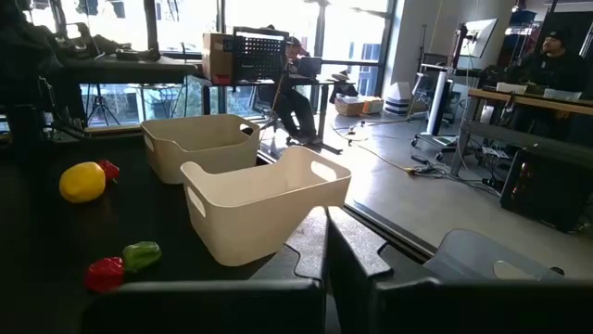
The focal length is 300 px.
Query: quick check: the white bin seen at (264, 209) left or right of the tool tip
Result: Left
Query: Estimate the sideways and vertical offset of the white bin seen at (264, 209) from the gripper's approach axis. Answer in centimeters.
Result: Left 5.0 cm / down 9.4 cm
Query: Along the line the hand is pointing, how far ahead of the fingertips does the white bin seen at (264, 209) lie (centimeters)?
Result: 18.2 cm
